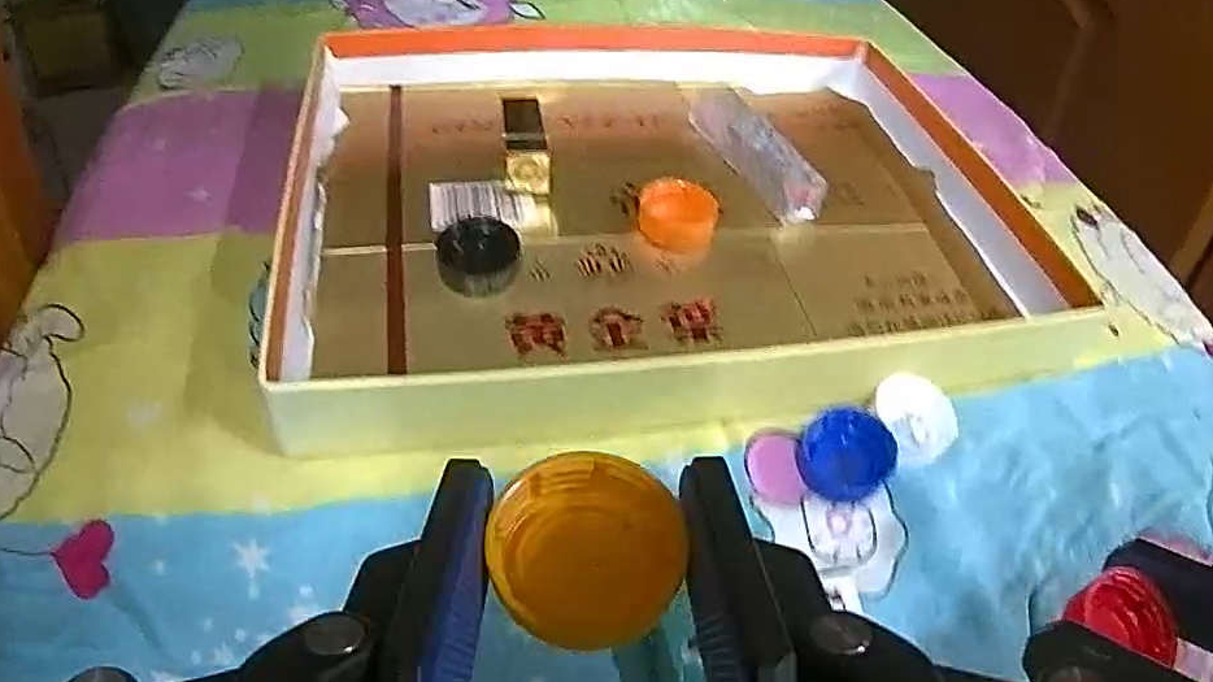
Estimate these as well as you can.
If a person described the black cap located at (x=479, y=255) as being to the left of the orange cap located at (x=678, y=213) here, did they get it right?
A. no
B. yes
B

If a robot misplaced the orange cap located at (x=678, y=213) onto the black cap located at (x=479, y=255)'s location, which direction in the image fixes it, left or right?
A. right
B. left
A

